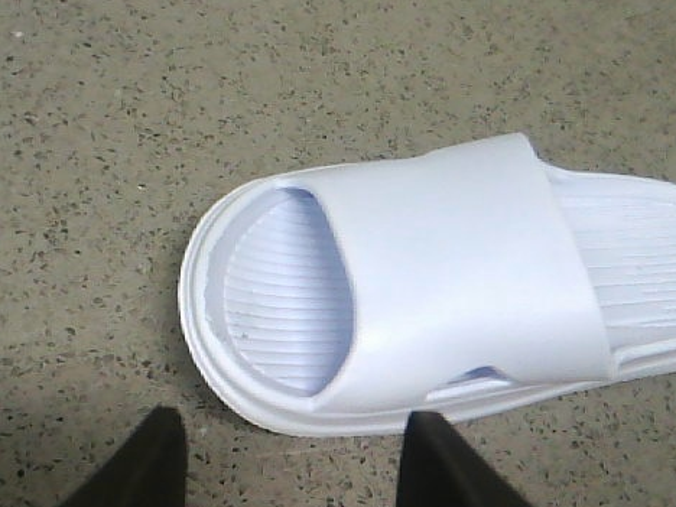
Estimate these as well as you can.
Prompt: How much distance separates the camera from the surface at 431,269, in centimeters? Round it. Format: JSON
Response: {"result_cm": 22}

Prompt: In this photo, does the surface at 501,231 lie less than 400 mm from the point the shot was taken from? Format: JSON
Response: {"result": true}

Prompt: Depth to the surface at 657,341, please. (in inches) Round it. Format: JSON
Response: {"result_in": 11}

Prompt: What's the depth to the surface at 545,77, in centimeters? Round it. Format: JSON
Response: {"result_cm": 36}

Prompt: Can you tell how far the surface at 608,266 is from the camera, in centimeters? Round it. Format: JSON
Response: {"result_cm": 28}

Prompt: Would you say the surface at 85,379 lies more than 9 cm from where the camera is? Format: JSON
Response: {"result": true}

